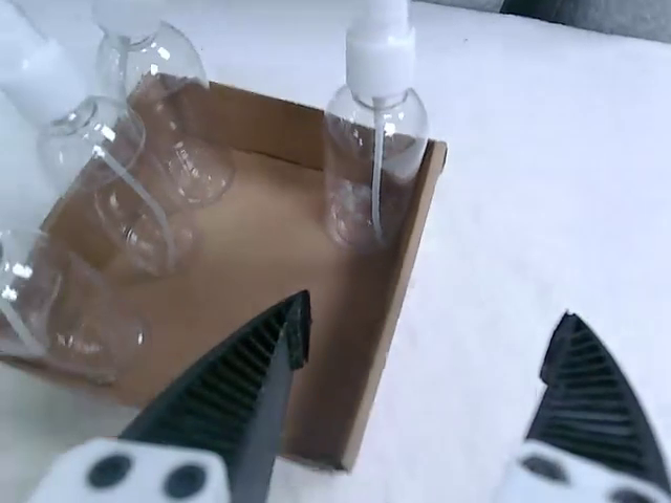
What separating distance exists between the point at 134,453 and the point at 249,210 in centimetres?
20.1

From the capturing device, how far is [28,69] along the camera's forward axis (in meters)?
0.13

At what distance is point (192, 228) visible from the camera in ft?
0.85

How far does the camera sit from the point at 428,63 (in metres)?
0.33

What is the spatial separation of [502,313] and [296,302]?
0.16m

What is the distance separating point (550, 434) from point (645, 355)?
0.20 m

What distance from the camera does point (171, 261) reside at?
0.25m

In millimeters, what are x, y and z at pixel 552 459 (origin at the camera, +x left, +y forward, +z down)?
(-32, 74, 32)

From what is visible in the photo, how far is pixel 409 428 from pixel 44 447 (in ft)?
0.55

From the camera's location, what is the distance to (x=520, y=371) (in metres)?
0.24

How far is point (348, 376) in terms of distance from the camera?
0.23 metres

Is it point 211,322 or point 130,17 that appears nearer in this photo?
point 130,17

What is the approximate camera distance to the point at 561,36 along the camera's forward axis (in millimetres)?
344

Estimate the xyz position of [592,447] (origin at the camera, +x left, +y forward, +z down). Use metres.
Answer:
(-0.040, 0.078, 0.032)

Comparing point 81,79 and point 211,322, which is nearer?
point 81,79

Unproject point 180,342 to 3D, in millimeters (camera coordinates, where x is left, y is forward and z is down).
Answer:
(83, 237, 45)

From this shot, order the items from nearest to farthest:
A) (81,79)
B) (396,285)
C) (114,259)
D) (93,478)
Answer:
(93,478) → (81,79) → (396,285) → (114,259)

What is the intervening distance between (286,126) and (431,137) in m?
0.10

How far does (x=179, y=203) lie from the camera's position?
0.25 m

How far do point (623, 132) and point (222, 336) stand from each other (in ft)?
0.92

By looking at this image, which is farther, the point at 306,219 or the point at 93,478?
the point at 306,219

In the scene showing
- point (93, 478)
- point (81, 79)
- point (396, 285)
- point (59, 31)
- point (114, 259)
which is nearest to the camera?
point (93, 478)

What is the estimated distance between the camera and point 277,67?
321mm
